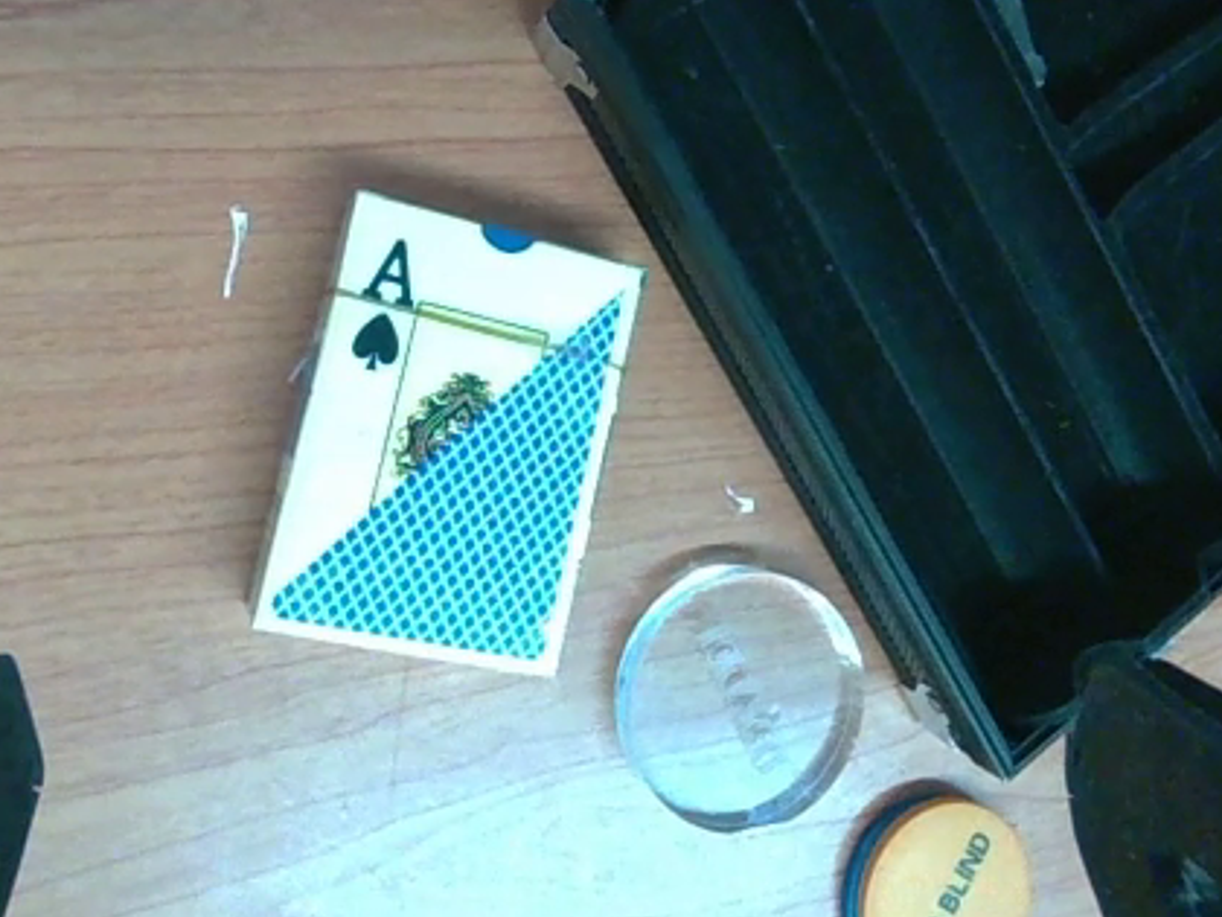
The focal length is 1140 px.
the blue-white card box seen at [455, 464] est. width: 0.063 meters
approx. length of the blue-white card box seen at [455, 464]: 0.089 meters
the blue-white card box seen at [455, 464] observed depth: 0.234 meters
